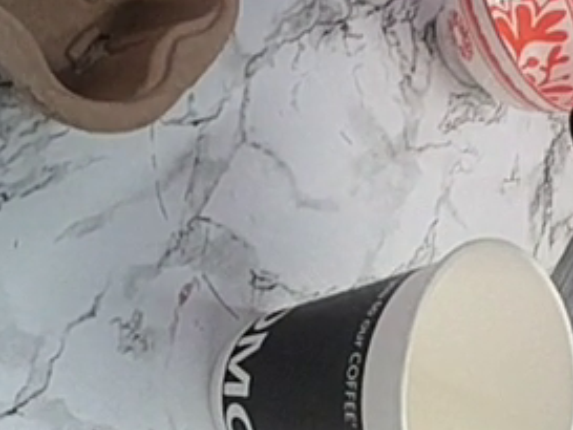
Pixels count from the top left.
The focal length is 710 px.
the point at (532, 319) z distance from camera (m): 0.214
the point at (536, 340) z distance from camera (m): 0.215
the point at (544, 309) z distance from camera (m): 0.215
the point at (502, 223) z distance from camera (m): 0.394
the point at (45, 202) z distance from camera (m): 0.233
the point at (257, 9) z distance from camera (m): 0.309
